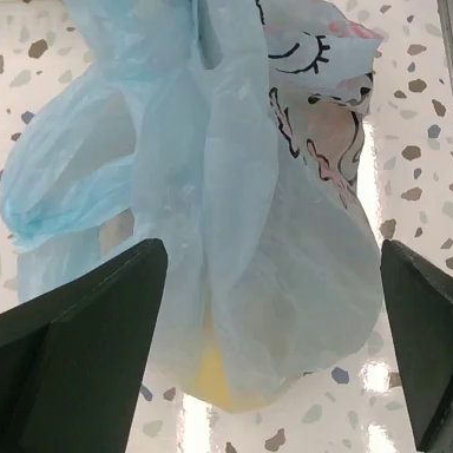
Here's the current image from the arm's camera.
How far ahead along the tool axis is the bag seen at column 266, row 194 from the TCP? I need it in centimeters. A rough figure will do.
3 centimetres

